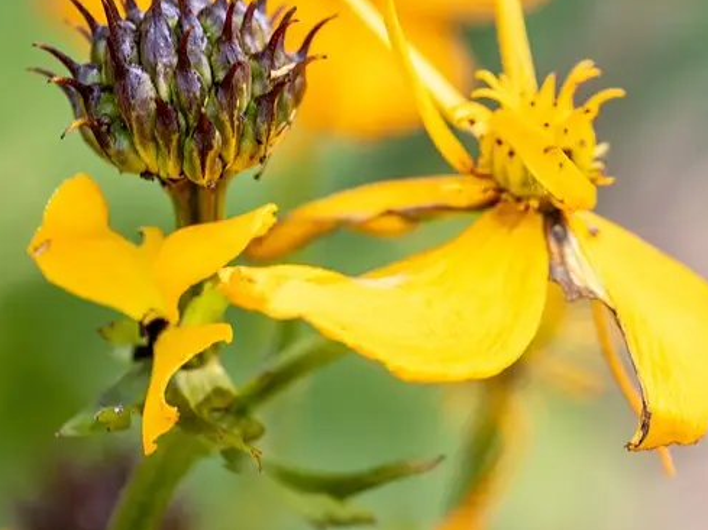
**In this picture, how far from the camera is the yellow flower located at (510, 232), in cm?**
12.3

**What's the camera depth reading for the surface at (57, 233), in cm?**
10.6

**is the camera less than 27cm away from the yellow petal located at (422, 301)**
yes

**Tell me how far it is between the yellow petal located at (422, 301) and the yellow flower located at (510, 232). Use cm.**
1.2

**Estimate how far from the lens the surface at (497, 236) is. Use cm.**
12.3

